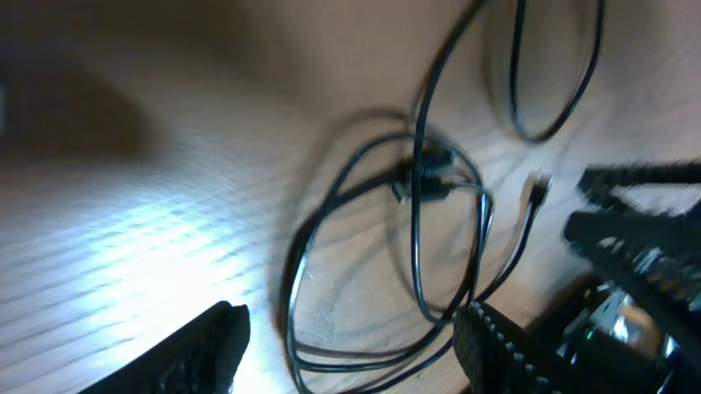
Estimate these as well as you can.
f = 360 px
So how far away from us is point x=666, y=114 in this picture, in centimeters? ~41.6 centimeters
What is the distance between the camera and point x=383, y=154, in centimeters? ~18.9 centimeters
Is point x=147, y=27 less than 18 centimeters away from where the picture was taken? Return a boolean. true
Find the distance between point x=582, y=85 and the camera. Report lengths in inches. ~11.1 inches
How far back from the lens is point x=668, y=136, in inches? ~17.5 inches
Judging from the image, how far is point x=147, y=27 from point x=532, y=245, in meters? ~0.319 meters
